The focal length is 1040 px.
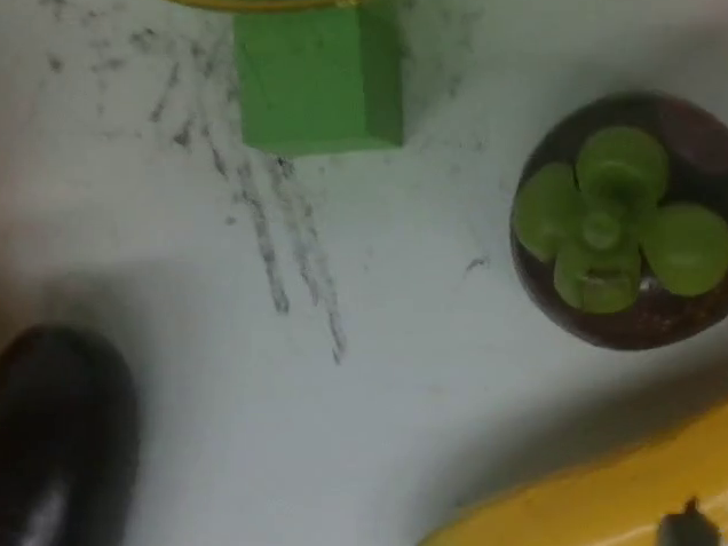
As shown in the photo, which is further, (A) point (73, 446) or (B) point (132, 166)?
(B) point (132, 166)

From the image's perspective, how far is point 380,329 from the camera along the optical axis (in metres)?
0.298

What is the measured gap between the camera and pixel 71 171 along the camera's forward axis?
0.336 metres

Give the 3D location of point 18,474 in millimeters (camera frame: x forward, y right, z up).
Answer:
(280, -89, -53)

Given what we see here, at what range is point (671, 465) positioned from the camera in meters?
0.236

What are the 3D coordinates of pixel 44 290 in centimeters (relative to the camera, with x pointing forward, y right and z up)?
(33.3, -9.7, -0.6)

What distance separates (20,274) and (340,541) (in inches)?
5.14

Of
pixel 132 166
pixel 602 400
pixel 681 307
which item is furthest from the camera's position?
pixel 132 166

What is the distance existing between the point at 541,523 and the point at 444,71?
13.4cm

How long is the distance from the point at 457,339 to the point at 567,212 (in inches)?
2.92

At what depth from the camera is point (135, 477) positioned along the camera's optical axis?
31.3 centimetres

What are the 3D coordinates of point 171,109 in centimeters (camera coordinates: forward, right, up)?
(32.9, -5.8, 4.9)

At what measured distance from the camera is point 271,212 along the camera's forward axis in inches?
12.36

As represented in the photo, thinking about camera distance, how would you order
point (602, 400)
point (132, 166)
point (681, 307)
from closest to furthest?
point (681, 307), point (602, 400), point (132, 166)

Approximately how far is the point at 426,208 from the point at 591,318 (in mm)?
77

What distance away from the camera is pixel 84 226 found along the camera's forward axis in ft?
1.089

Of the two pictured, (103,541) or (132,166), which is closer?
(103,541)

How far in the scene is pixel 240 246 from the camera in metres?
0.315

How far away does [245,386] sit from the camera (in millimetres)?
308

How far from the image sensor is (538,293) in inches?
9.62

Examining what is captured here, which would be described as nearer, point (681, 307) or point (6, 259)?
point (681, 307)

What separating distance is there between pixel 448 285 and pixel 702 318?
0.081 meters

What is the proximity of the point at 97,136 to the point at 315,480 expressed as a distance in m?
0.127
